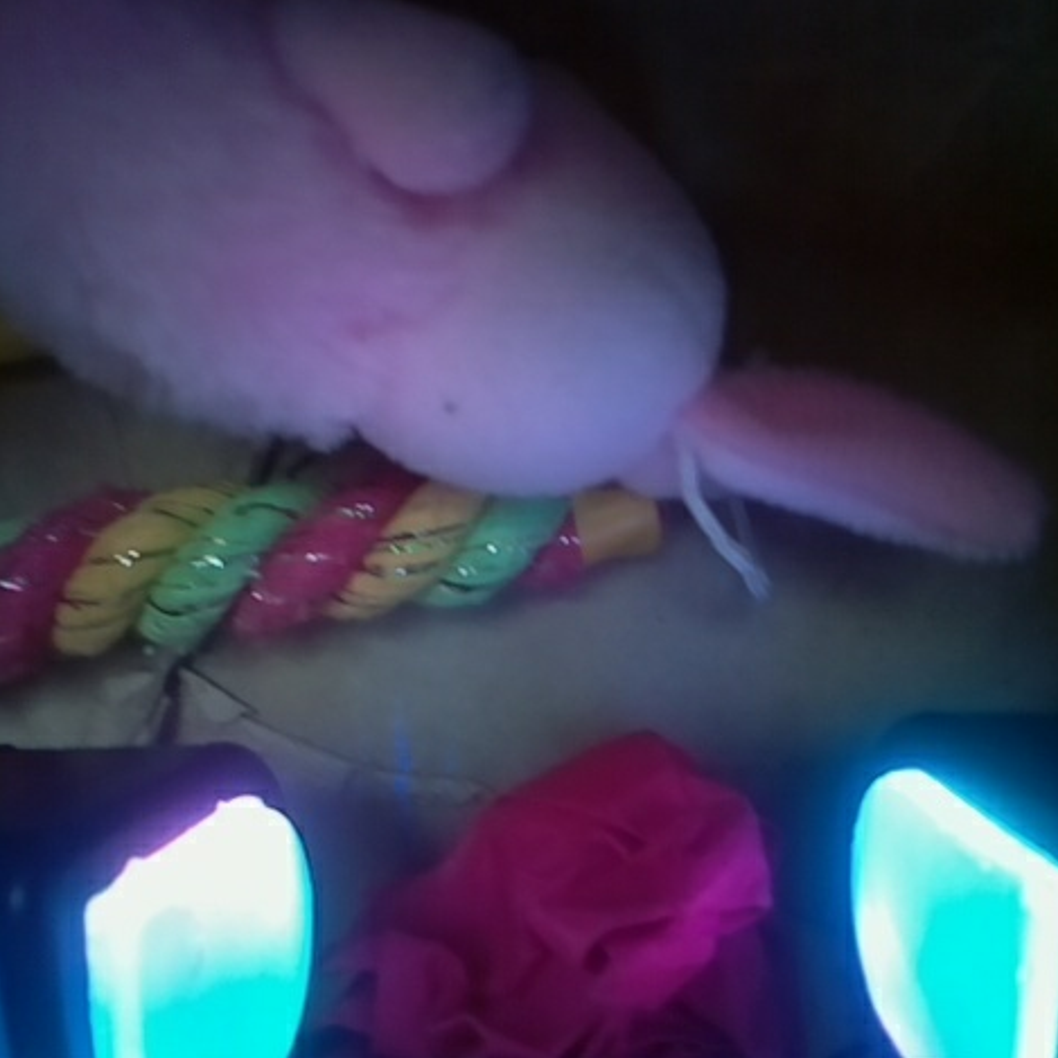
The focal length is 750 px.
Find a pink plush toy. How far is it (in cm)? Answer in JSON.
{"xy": [292, 208], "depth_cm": 4.7}
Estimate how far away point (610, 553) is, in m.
0.09
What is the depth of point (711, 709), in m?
0.10
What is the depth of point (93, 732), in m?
0.09
